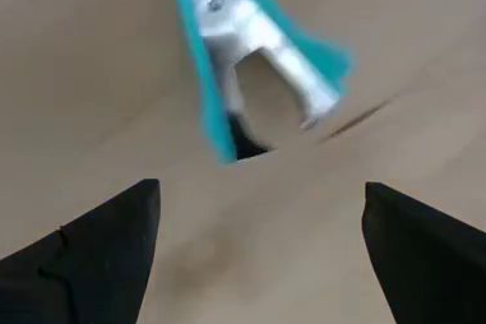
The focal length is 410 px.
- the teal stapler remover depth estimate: 11.5cm
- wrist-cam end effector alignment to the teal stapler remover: 0.5cm left; 4.2cm up
